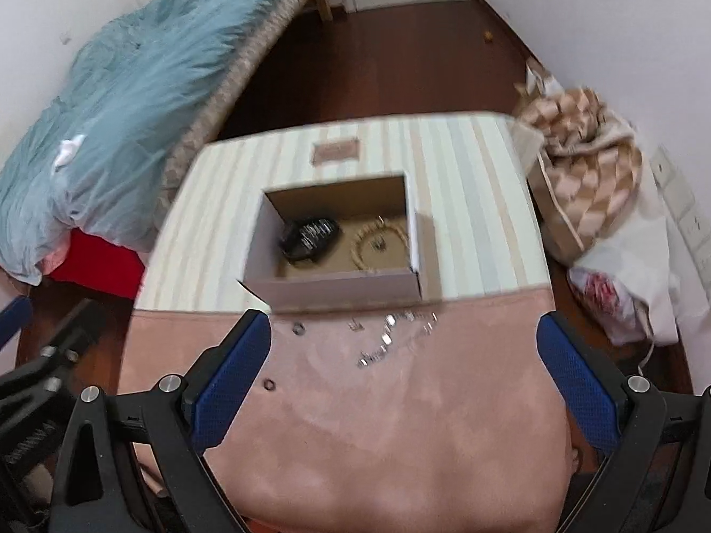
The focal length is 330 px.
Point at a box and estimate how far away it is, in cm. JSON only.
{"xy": [332, 282], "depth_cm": 30.0}
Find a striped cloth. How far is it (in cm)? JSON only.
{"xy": [466, 164], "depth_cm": 44.9}
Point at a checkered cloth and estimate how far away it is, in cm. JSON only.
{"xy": [585, 178], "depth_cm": 71.6}
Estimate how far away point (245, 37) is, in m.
0.832
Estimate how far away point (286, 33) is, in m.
2.000
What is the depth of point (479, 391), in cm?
28.1
